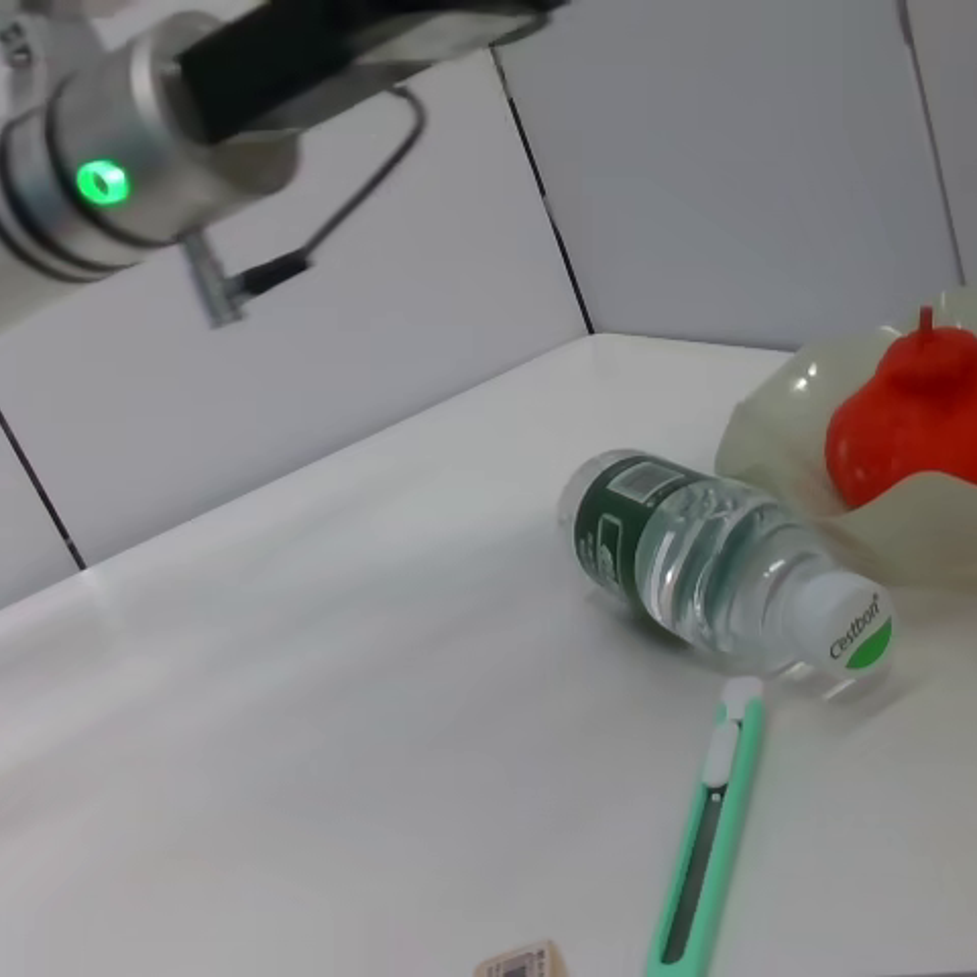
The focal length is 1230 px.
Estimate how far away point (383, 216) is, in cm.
87.9
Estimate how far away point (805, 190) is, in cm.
69.7
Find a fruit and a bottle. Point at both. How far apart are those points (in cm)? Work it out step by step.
Fruit: at (947, 406), depth ~ 47.8 cm
Bottle: at (699, 550), depth ~ 43.5 cm
Offset across the image ~ 11.1 cm
Depth offset = 47.8 - 43.5 = 4.3 cm
Straight-line distance = sqrt(offset across the image**2 + depth offset**2) = sqrt(11.1**2 + 4.3**2) = 11.9 cm
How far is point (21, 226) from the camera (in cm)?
42.7
